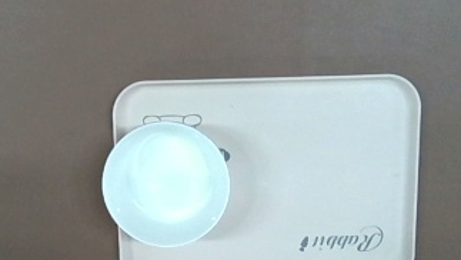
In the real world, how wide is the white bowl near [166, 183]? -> 0.119 metres
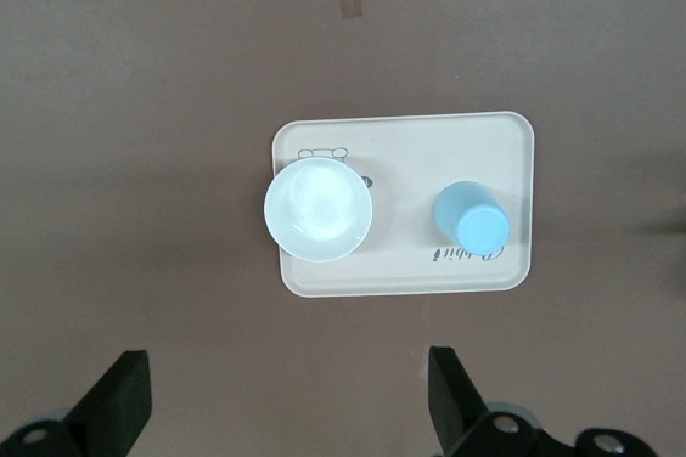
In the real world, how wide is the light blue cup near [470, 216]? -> 0.061 metres
